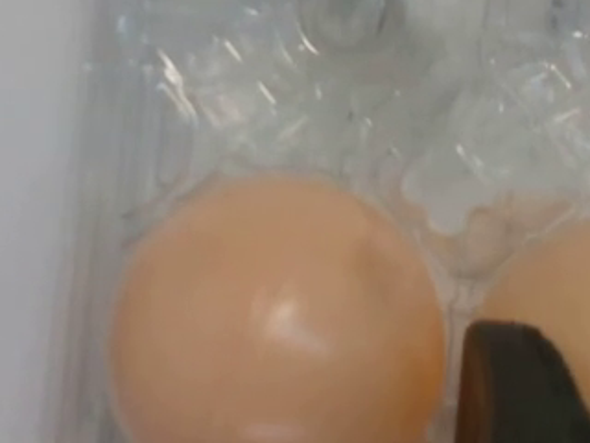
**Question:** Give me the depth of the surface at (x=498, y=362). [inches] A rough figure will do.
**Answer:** 4 inches

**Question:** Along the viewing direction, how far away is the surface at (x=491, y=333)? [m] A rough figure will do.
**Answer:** 0.11 metres

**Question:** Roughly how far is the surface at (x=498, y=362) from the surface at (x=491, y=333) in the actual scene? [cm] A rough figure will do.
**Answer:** 1 centimetre

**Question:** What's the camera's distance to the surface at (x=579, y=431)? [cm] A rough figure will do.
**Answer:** 9 centimetres

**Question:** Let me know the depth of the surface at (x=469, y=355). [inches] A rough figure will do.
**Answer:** 4 inches

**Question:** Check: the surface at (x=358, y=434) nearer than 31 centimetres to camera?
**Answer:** yes

